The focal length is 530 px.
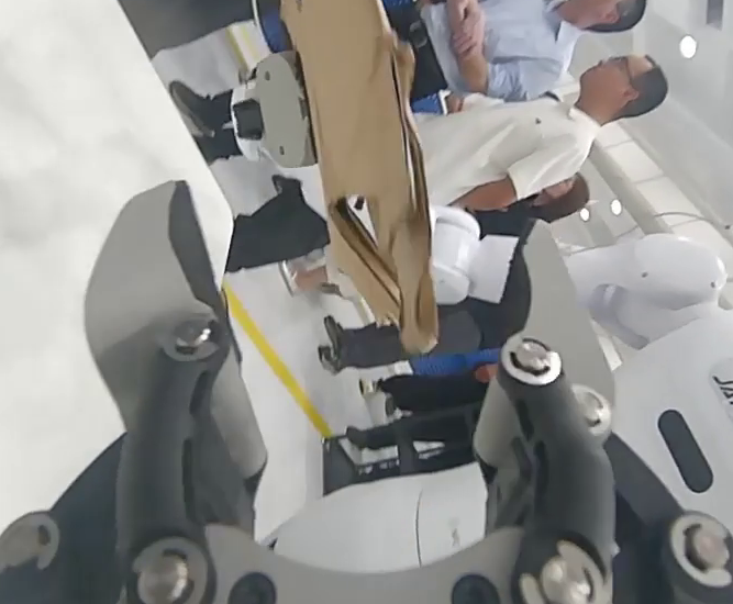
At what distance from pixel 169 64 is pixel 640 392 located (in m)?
2.052

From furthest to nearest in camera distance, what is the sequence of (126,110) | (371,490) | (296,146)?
(371,490) → (126,110) → (296,146)

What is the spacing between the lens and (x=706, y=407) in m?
0.427

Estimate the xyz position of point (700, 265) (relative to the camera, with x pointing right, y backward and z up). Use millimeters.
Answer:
(373, -575, 40)

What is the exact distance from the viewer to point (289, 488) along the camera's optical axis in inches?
87.89

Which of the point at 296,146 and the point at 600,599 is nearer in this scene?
the point at 600,599

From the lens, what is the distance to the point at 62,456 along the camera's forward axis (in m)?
0.386

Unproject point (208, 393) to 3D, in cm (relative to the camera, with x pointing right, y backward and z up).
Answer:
(-2.5, -8.5, -1.4)

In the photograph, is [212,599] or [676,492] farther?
[676,492]

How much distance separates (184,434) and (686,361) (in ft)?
1.642

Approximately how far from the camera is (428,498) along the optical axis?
583mm

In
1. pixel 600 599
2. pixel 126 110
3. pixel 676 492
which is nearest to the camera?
pixel 600 599

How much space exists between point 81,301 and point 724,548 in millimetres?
461

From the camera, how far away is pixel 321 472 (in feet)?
8.670

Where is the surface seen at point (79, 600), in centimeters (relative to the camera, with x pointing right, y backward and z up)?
(-3.6, -7.0, -3.8)

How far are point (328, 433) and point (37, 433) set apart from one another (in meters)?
2.534

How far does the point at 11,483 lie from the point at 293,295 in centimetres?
251.3

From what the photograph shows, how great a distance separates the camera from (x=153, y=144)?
0.600 m

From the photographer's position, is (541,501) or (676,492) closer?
(541,501)

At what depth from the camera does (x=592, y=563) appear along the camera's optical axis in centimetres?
6.3

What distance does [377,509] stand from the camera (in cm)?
60.3

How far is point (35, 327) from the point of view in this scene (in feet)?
1.252

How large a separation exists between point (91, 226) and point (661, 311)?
0.602 meters
